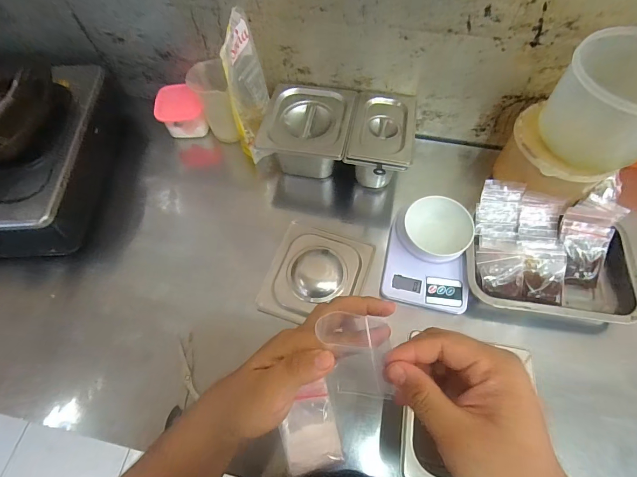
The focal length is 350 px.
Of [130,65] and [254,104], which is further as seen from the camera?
[130,65]

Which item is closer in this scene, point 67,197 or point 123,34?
point 67,197

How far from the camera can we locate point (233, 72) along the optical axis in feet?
1.867

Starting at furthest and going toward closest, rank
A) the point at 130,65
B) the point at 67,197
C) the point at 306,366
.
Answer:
the point at 130,65 → the point at 67,197 → the point at 306,366

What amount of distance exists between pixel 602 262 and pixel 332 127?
50.7 centimetres

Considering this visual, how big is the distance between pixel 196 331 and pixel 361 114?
474 mm

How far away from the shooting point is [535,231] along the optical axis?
23.37 inches

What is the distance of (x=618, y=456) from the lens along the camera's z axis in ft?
1.563

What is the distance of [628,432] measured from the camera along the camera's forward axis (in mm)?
484

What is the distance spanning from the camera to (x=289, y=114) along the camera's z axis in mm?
669

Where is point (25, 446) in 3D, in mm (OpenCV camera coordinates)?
(-998, 708, 1200)

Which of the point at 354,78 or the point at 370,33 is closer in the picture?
the point at 370,33

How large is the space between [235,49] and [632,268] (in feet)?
2.360

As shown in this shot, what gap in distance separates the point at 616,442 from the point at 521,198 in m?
0.373

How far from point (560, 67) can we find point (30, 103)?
87.7 centimetres

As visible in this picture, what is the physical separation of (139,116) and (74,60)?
0.155 meters

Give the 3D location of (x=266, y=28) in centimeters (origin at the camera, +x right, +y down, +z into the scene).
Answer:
(-9.0, -36.3, 60.8)

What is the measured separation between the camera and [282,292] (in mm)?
593

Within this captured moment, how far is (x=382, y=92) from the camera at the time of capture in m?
0.670

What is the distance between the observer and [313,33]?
596mm

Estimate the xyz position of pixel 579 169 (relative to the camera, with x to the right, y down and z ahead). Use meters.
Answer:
(0.406, -0.108, 0.550)

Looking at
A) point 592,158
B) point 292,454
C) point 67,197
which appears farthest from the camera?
point 67,197

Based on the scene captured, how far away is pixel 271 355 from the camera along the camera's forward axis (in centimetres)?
26.9
